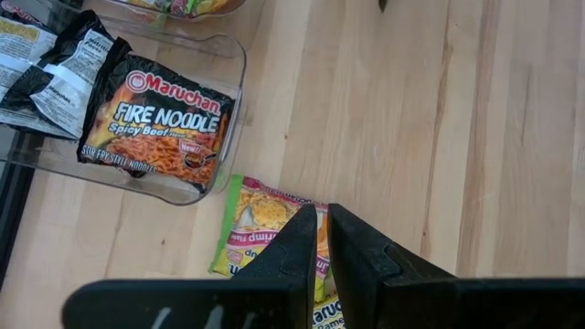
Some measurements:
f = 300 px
depth at the green-edged packet seen at column 260, row 219: 33.4 cm
camera range to pixel column 564, row 87: 39.5 cm
camera-to-pixel column 344, row 295 distance: 8.3 cm
measured distance pixel column 430, row 166 to the green-edged packet seen at column 260, row 219: 22.3 cm
depth reading for pixel column 430, row 166: 37.6 cm
depth reading for pixel column 494, row 153: 38.1 cm
